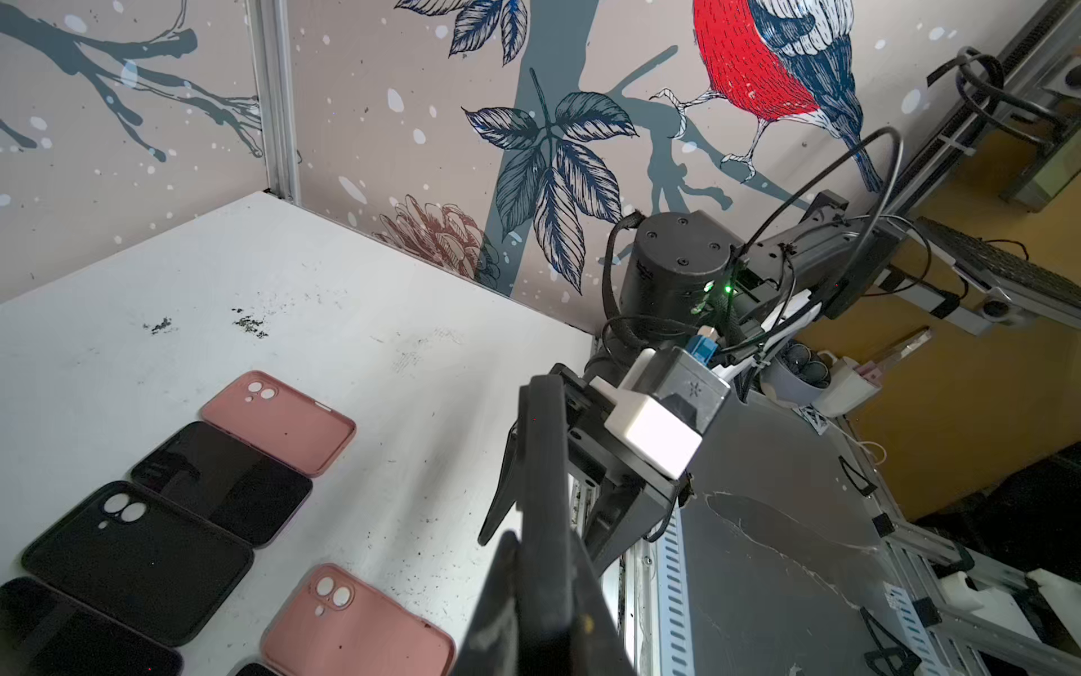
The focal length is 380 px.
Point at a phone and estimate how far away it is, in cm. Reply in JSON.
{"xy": [204, 470], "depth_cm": 38.0}
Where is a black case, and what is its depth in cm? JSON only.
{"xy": [99, 651], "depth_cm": 28.0}
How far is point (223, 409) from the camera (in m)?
0.431
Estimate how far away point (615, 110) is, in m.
0.581
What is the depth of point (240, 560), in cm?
34.4
